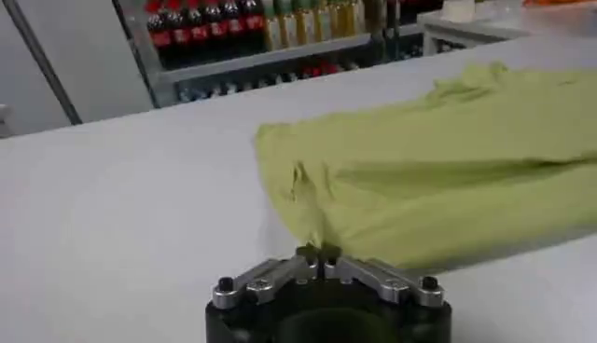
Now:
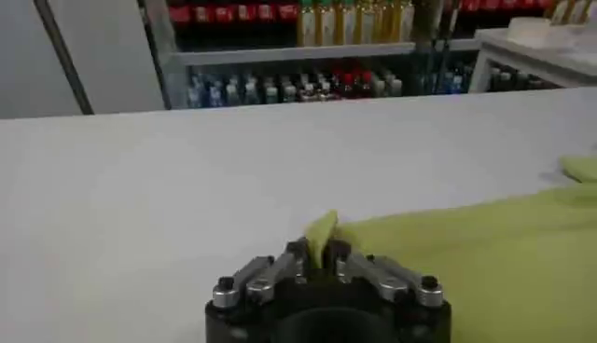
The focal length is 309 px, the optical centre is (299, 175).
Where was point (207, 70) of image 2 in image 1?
[192, 85]
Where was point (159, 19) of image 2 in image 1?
[145, 45]
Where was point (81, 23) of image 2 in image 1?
[73, 61]
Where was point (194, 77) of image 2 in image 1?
[181, 93]
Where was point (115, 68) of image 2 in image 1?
[108, 97]
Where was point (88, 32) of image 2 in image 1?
[80, 68]
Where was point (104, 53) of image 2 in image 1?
[96, 85]
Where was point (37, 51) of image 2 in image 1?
[37, 92]
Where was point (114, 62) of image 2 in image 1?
[107, 92]
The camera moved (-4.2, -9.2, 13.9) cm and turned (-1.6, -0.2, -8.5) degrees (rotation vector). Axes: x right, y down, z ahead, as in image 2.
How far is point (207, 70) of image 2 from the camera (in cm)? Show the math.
Same point in image 1: (192, 85)
Lens distortion: small
With the camera's turn undone = (192, 85) rotated by (1.6, 0.2, 8.5) degrees = (207, 61)
Parallax in y = 61 - 70 = -9 px, too small to triangulate
Estimated depth ≈ 116.2 cm
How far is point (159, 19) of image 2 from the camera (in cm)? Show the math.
Same point in image 1: (145, 45)
Lens distortion: small
With the camera's turn undone = (145, 45) rotated by (1.6, 0.2, 8.5) degrees = (166, 13)
Parallax in x = 166 - 159 = 7 px, too small to triangulate
Estimated depth ≈ 102.1 cm
